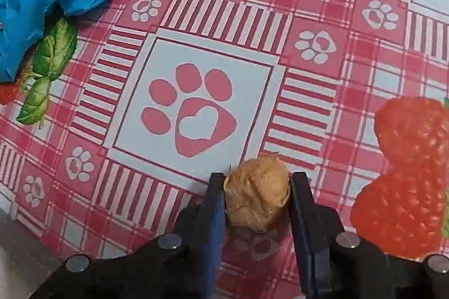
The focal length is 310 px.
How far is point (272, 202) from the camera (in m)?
0.104
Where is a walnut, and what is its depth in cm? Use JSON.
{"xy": [257, 187], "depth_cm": 10.5}
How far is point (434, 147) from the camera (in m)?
0.126
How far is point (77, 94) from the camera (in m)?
0.152
